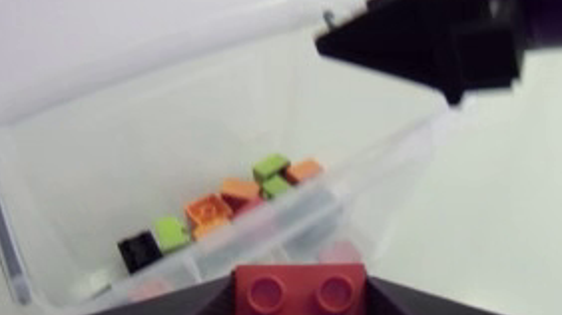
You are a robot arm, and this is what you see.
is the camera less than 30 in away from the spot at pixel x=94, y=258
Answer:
yes
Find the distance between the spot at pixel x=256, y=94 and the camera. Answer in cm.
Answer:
38 cm
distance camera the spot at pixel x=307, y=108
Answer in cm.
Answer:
41 cm
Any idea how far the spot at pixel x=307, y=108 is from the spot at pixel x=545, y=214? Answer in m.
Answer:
0.27 m
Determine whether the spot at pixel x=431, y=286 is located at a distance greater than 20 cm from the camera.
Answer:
yes
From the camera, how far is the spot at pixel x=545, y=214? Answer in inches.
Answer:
16 in
